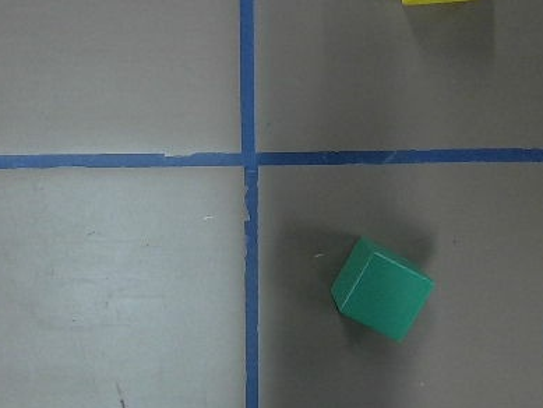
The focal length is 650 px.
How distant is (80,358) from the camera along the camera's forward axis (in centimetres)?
49.6

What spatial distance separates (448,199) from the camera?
0.491 metres

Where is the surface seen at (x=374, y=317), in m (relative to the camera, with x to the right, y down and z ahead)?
(0.071, 0.078, 0.448)

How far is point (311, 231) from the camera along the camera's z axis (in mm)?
490

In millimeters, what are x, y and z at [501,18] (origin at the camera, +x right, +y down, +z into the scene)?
(163, -131, 472)

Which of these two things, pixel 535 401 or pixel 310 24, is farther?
pixel 535 401

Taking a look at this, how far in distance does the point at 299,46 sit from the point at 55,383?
1.043ft

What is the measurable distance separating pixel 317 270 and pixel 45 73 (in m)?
0.247

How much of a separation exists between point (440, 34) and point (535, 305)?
21.9 centimetres

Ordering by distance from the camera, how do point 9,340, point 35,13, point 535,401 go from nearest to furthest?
point 35,13
point 9,340
point 535,401

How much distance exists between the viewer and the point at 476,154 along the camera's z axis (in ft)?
1.597

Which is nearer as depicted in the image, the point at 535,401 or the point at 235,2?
the point at 235,2

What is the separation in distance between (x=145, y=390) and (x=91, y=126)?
0.687 feet

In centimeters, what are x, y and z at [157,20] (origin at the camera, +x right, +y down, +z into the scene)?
(-8.1, -13.0, 45.7)

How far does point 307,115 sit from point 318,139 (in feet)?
0.063

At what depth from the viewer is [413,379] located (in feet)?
1.688

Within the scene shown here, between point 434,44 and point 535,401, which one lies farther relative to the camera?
point 535,401

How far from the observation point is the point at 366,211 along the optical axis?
1.605 ft

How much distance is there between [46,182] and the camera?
47.1 centimetres

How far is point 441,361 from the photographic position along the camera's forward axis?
0.513 metres

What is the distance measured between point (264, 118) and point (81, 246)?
0.168 metres

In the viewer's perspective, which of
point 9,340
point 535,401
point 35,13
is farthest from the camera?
point 535,401

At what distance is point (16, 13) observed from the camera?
0.450 m
